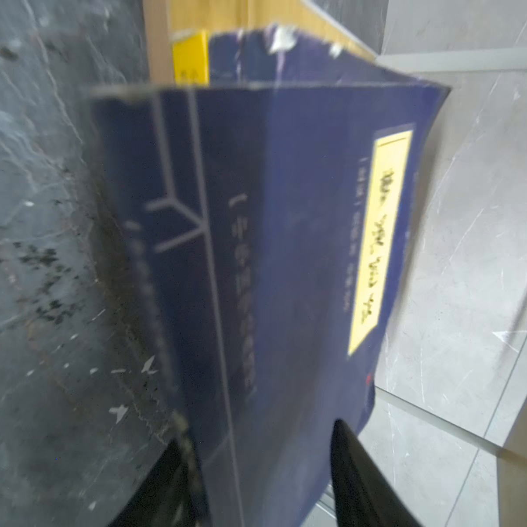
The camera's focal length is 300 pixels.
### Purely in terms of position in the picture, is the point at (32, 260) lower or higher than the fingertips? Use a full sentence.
In the picture, the point at (32, 260) appears higher than the fingertips.

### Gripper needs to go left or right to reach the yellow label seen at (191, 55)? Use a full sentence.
In this image, the yellow label seen at (191, 55) sits on the gripper's left.

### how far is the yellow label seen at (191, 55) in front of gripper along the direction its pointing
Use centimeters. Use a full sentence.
The forward offset of the yellow label seen at (191, 55) from the gripper's fingertips along the tool axis is 3.8 centimeters.

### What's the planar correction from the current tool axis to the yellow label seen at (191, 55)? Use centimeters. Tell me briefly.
The gripper should go 2.4 centimeters left and 10.0 centimeters up.

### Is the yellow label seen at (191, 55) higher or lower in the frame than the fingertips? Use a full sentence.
In the frame, the yellow label seen at (191, 55) appears higher than the fingertips.

